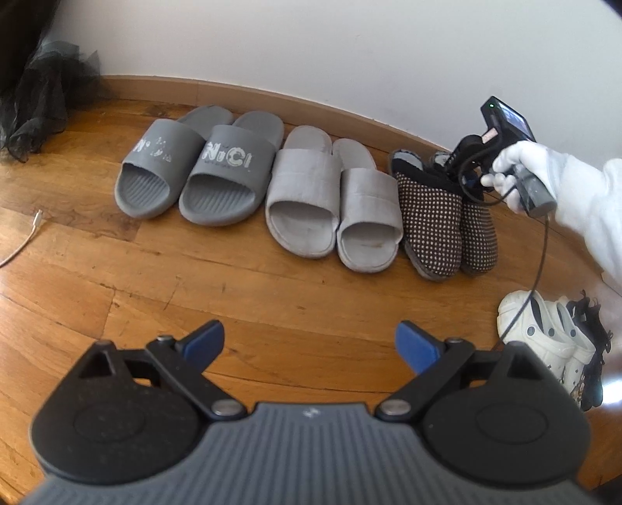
- Estimate how far from the lens the baseboard at (x=240, y=91) is. In cm, please.
- 43.1 cm
- depth from camera for the spot at (x=438, y=222)
In cm, please.
- 38.2 cm
- Determine whether the spot at (x=103, y=168) is positioned farther from the camera than the spot at (x=229, y=96).
- Nope
- distance from camera to the spot at (x=305, y=378) in cm?
- 30.6 cm
